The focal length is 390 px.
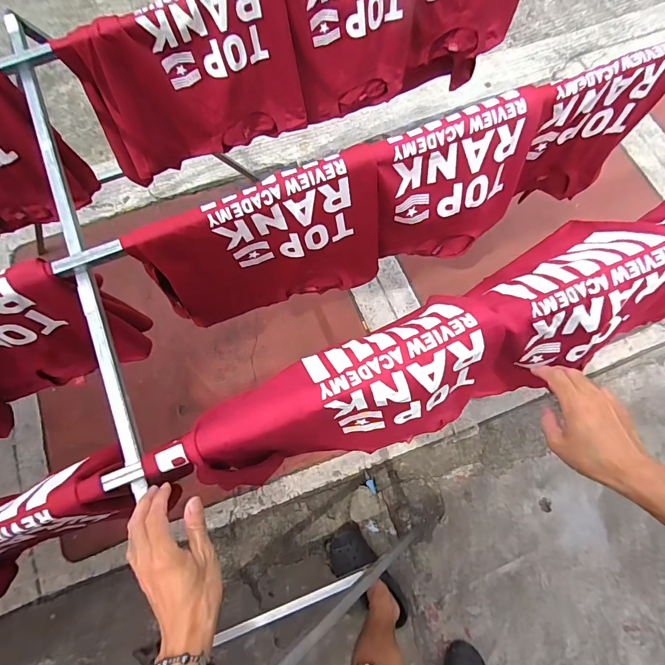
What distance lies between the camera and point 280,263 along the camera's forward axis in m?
0.776

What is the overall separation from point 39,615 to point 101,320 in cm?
97.0

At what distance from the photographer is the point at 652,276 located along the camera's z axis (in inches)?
22.20

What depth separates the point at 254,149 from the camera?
59.19 inches

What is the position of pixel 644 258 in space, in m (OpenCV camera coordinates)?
(0.442, -0.105, 0.555)

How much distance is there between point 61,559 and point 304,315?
956 millimetres

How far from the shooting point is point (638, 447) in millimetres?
385

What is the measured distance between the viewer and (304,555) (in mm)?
1081

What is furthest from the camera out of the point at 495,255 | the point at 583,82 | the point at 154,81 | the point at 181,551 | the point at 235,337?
the point at 495,255

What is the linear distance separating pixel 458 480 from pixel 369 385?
31.15 inches

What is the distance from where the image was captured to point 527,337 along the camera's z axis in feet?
1.917

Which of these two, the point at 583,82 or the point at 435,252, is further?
the point at 435,252

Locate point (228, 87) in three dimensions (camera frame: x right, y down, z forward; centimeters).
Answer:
(-23.3, -55.0, 88.0)

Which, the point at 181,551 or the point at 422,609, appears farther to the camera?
the point at 422,609

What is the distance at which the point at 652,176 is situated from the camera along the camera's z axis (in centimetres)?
150.5

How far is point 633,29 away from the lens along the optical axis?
165.3cm

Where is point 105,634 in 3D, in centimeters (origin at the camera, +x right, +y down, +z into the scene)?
(-59.3, 78.8, 102.3)

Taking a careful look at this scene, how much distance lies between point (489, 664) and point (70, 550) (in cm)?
116.4

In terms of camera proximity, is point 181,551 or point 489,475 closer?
point 181,551

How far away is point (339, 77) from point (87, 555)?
1.426 metres

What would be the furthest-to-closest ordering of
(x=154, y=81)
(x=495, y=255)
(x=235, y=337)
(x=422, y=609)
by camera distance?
(x=495, y=255)
(x=235, y=337)
(x=422, y=609)
(x=154, y=81)

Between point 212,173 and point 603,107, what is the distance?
4.041 feet

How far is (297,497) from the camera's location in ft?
3.705
